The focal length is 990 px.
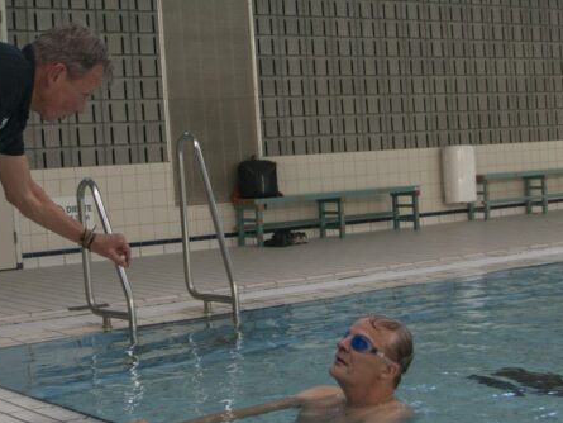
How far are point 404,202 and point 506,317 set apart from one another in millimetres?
6802

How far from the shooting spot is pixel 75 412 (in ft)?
11.5

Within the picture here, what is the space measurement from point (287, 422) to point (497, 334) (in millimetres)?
1872

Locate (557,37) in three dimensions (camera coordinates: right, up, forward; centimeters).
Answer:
(380, 241, 1384)

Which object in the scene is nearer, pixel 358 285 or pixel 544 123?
pixel 358 285

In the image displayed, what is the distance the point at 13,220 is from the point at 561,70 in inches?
324

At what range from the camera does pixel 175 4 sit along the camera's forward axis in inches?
398

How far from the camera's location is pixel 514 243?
8.86 metres

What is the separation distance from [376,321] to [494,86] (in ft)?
34.2

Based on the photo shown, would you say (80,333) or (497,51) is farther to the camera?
(497,51)

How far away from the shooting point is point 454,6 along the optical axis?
1262 centimetres

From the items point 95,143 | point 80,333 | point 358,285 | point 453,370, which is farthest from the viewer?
point 95,143

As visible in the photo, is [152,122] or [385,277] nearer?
[385,277]

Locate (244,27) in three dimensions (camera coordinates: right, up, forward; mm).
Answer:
(-403, 2005, 10669)

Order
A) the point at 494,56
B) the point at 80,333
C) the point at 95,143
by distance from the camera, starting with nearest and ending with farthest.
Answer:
1. the point at 80,333
2. the point at 95,143
3. the point at 494,56

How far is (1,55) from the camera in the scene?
94.0 inches

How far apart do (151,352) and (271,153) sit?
621cm

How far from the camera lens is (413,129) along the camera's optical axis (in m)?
12.2

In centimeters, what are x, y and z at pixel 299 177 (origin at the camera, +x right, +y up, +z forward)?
(19, 38, 1102)

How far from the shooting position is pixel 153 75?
995 cm

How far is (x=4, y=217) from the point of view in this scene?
904 cm

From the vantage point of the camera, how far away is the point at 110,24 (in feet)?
31.6

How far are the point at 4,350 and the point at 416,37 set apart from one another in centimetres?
837
